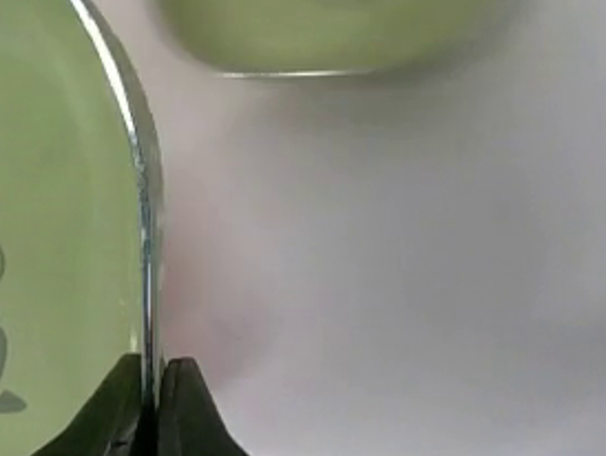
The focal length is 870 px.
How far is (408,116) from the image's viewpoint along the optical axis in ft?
1.185

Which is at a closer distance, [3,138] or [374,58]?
[3,138]

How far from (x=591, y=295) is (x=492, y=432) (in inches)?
2.46

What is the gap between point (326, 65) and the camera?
369 millimetres

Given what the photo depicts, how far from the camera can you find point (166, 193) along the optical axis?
0.374 m

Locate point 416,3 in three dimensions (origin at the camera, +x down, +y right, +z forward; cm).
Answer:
(-9.1, 4.5, 36.8)

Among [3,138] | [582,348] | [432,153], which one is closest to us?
[3,138]

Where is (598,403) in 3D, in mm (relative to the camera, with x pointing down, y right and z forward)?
(64, 105, 326)

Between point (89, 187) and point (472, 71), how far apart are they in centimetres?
22.6

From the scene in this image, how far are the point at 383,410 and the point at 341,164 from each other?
3.94 inches

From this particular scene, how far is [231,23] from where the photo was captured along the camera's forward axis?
1.239 feet

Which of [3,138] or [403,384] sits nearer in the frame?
[3,138]

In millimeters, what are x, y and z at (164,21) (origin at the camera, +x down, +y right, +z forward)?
(-88, -60, 371)

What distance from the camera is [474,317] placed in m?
0.340

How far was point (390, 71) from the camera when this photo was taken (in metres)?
0.366

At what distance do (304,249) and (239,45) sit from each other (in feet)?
0.304

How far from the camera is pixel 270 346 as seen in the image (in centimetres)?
35.2

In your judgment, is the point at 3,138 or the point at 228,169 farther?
the point at 228,169

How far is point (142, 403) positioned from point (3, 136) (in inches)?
3.10

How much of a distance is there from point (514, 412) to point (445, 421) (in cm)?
2.5

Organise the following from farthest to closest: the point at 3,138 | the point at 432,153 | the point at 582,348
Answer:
the point at 432,153 → the point at 582,348 → the point at 3,138

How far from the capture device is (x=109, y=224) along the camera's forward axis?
170 millimetres

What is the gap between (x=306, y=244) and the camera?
358 millimetres
